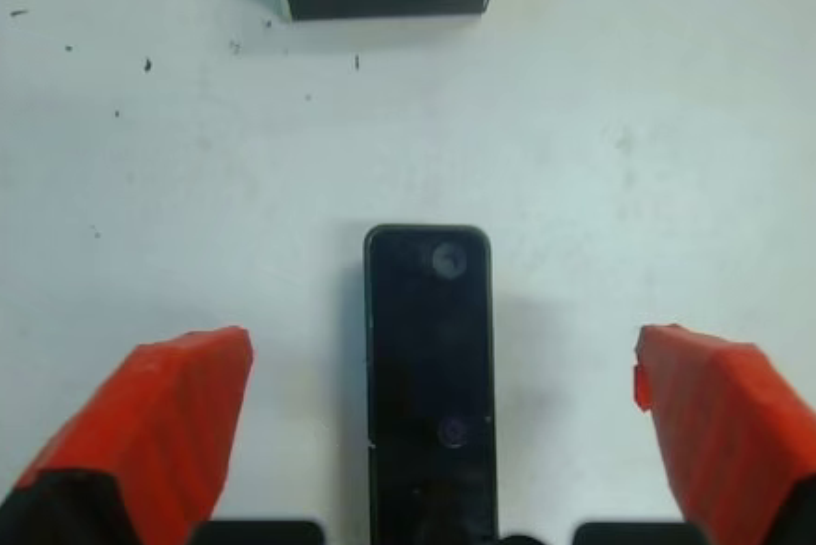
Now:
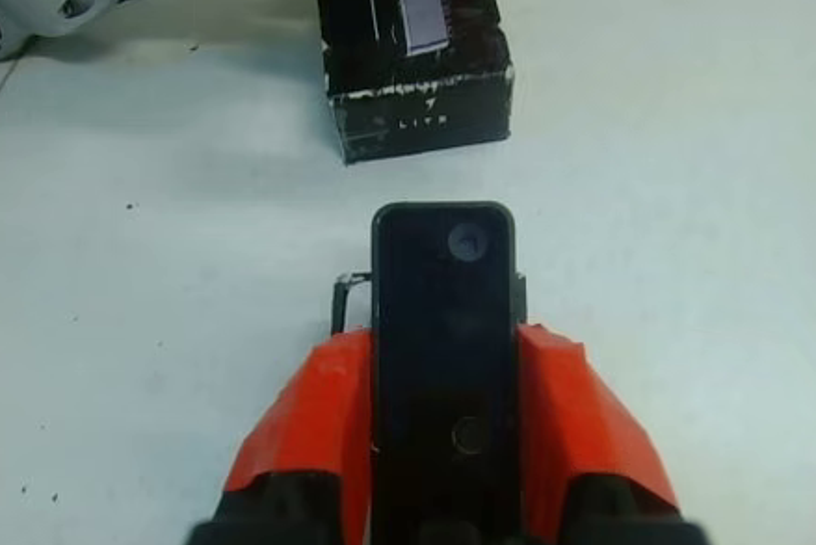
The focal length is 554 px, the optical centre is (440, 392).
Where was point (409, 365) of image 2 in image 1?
moved
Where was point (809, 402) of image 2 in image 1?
out of view
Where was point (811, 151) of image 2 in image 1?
out of view
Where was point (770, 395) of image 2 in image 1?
out of view
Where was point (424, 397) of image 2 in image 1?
moved
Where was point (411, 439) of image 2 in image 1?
moved
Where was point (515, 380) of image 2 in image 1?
moved
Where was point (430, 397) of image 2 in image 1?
moved
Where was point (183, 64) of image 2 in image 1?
out of view
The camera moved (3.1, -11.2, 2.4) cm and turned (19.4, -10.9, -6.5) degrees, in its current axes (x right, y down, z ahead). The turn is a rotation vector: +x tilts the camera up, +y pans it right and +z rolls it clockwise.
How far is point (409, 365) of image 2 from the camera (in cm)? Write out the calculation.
Match in image 1: it moved, so can't triangulate
Depth ≈ 11.2 cm
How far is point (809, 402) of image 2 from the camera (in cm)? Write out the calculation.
Match in image 1: out of view, so can't triangulate
Depth ≈ 15.4 cm
